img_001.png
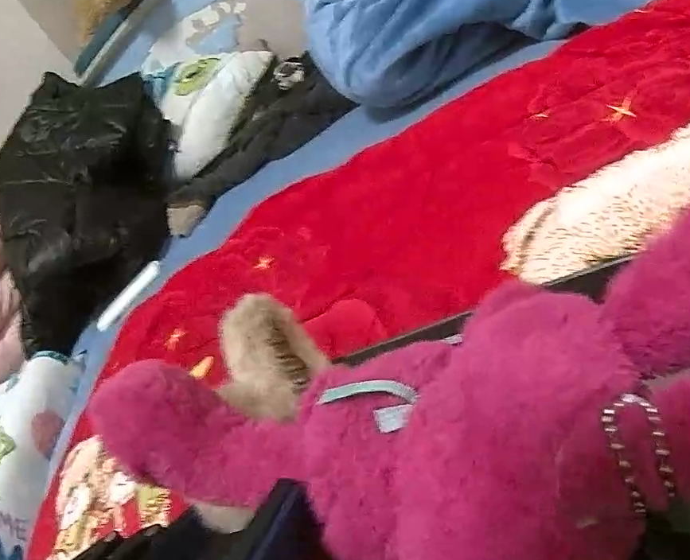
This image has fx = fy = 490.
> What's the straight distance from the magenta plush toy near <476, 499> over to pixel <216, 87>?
approx. 42.3 inches
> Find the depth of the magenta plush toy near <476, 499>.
approx. 3.0 inches
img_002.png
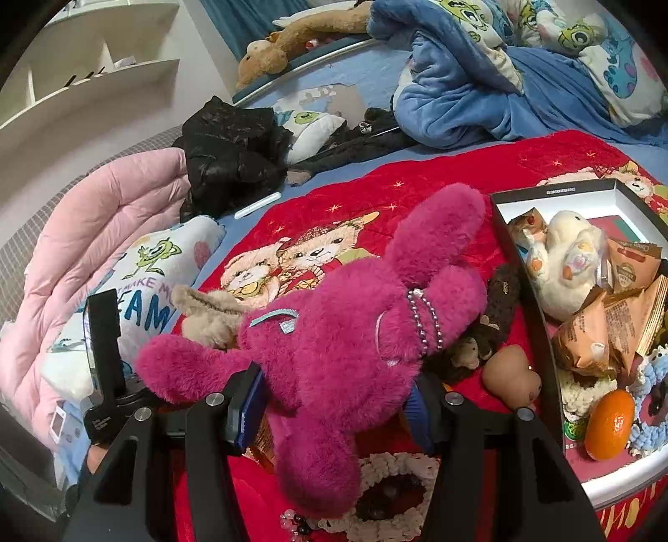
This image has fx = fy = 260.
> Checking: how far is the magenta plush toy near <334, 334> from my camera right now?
approx. 3.7 inches
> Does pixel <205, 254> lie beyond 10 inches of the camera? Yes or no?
yes
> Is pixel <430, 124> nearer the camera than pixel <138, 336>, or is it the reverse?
pixel <138, 336>
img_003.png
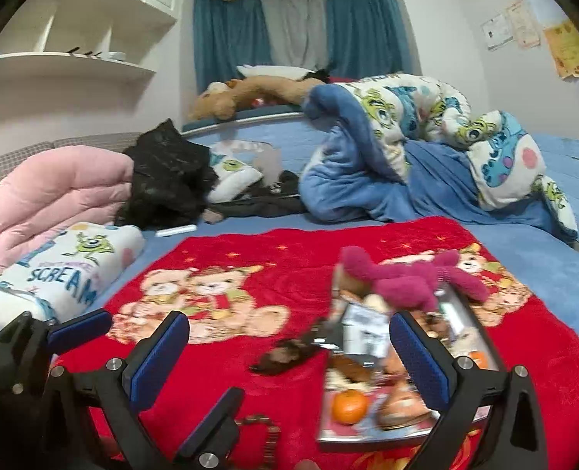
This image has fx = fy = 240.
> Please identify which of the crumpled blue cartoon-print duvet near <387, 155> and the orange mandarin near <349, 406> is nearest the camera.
the orange mandarin
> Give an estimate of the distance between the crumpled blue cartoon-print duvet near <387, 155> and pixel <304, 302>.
approx. 23.8 inches
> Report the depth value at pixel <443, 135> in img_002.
approx. 20.6 inches
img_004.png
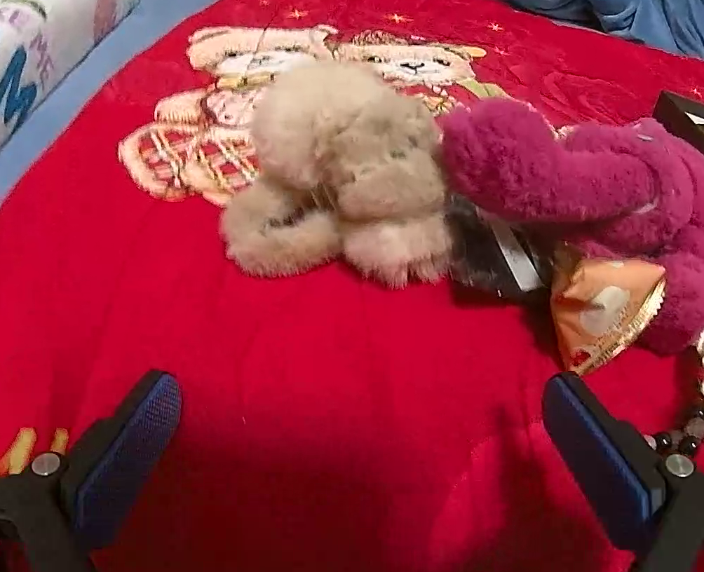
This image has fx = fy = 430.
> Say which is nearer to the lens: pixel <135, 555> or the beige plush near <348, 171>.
pixel <135, 555>
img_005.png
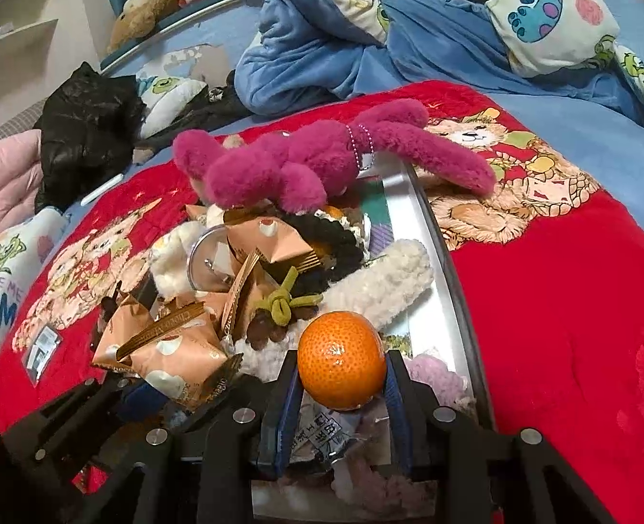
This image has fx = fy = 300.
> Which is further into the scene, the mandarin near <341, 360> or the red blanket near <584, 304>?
the red blanket
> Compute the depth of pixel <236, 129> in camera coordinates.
approx. 28.2 inches
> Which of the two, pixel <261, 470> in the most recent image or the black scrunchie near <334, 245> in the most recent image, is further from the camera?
the black scrunchie near <334, 245> in the most recent image
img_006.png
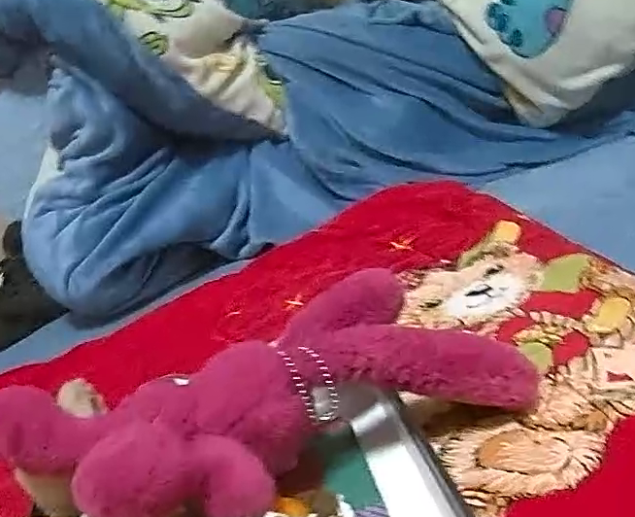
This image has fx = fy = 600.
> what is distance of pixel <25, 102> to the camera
approx. 44.1 inches
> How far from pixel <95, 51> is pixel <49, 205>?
approx. 9.2 inches
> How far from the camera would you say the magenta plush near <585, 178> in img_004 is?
approx. 5.5 inches
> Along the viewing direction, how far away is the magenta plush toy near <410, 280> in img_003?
approx. 10.2 inches
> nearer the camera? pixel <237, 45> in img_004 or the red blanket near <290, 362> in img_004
the red blanket near <290, 362> in img_004
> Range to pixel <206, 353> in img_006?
approx. 19.8 inches
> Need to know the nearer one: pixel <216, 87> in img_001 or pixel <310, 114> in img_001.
pixel <310, 114> in img_001
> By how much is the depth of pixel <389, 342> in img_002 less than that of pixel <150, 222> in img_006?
26.2 inches
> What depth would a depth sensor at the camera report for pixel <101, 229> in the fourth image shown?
approx. 6.6 inches
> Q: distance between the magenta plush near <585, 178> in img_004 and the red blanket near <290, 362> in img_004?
approx. 5.0 inches
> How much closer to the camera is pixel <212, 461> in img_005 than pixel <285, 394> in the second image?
1.6 inches
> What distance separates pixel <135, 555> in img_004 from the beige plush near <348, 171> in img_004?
approx. 5.6 inches
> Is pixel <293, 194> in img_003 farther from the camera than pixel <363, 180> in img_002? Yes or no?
yes
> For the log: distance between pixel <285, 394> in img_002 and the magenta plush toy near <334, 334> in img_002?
approx. 1.3 inches
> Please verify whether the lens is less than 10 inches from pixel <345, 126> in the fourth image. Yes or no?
yes
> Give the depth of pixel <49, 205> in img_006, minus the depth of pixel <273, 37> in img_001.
-9.9 inches
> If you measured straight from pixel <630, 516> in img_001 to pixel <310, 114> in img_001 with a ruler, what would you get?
approx. 30.4 inches
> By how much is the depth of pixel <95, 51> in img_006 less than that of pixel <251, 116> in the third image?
20.0 inches
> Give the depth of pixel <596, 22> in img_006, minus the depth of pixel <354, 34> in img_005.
4.5 inches
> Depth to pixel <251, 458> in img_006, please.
approx. 8.6 inches
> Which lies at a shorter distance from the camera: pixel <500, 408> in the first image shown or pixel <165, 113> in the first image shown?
pixel <500, 408> in the first image shown
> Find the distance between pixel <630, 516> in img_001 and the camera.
approx. 2.5 inches
